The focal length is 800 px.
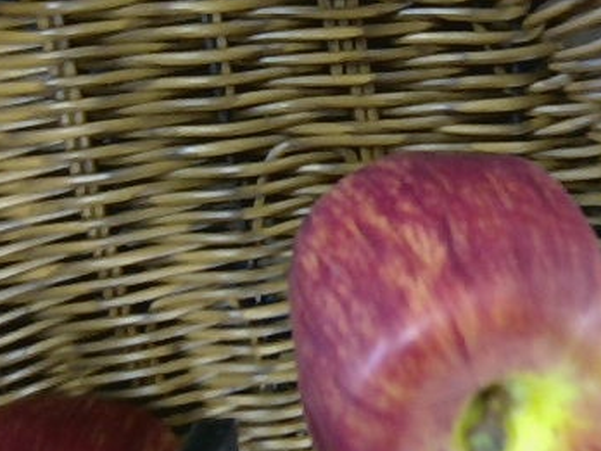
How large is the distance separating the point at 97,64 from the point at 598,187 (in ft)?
0.389

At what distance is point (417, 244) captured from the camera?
5.19 inches

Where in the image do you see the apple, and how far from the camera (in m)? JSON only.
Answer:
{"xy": [455, 343], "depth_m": 0.124}

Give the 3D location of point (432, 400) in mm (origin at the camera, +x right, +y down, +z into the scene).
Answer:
(21, 28, 128)

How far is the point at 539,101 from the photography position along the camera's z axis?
0.584ft

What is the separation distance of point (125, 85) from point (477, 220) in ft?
0.281

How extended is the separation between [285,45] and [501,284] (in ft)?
0.253

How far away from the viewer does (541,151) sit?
184 millimetres

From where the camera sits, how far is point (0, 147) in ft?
0.600

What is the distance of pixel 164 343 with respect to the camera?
0.667ft

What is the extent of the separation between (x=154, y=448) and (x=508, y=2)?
4.86 inches

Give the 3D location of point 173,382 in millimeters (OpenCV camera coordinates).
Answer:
(-31, 39, 207)

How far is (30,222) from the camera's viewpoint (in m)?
0.191

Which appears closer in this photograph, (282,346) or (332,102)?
(332,102)

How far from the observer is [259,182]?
0.185 m

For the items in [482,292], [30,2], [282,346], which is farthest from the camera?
[282,346]

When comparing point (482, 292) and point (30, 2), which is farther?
point (30, 2)

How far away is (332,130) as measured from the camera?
0.181 metres
